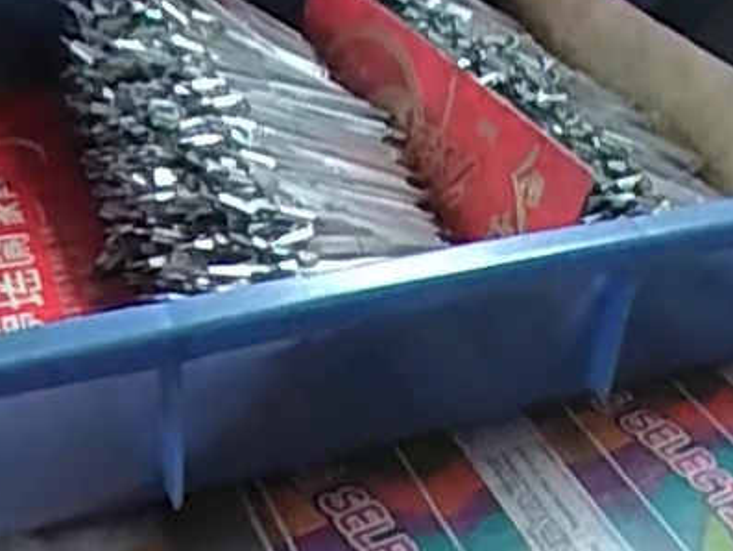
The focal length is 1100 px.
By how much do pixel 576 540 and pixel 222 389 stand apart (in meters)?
0.118

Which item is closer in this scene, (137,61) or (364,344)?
(364,344)

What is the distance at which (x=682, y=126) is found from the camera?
0.469 metres

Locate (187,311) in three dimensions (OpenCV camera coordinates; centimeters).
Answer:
(-4.6, 0.9, 29.0)

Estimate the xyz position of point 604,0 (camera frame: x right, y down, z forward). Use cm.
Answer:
(10.8, -12.5, 49.1)

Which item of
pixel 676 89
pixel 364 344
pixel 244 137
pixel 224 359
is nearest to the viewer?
pixel 224 359

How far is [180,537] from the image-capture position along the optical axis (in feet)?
1.053

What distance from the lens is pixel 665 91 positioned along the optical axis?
1.545ft

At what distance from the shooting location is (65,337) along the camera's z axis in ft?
0.900

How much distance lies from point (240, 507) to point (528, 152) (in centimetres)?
15.3

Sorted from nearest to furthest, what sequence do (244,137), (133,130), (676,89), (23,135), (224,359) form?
(224,359)
(244,137)
(133,130)
(676,89)
(23,135)

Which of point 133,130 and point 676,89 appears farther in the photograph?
point 676,89

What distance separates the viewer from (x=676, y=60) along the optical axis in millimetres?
458

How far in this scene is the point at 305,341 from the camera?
12.21 inches

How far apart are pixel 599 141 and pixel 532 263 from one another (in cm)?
7.2

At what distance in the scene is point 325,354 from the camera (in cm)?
32.7

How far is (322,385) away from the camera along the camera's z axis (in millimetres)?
342

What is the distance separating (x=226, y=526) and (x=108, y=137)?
0.182m

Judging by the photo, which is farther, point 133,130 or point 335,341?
point 133,130

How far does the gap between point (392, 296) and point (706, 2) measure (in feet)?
1.200

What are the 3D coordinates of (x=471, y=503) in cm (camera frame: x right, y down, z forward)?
(3.3, 7.2, 34.4)

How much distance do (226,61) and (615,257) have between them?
172 mm

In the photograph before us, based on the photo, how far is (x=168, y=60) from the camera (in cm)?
41.6
